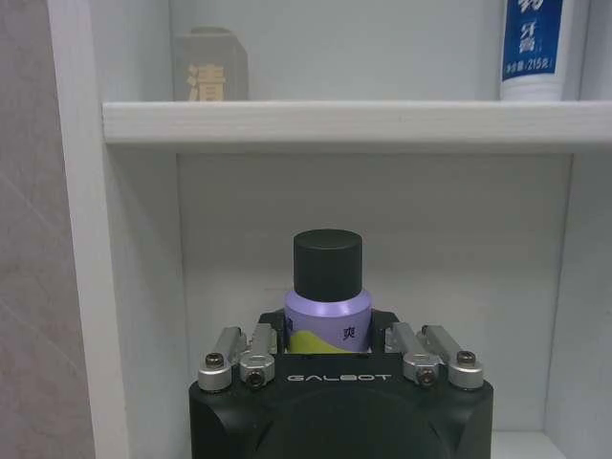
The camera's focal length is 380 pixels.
Depth to the small pale translucent container at <211, 65>, please. Report lengths in centimetres. Round it. Just the number.
Answer: 19
Please report the distance between the lens and the spot at <85, 208>. Report lengths in centimetres. Round it. Just the number.
Answer: 16
What distance separates the small pale translucent container at <211, 65> from the spot at <85, 208>, in centimetres? Round it. Just the number.
Answer: 9
Of the two, the spot at <523, 130> and the spot at <380, 296>, which is closest to the camera?
Answer: spot at <523, 130>
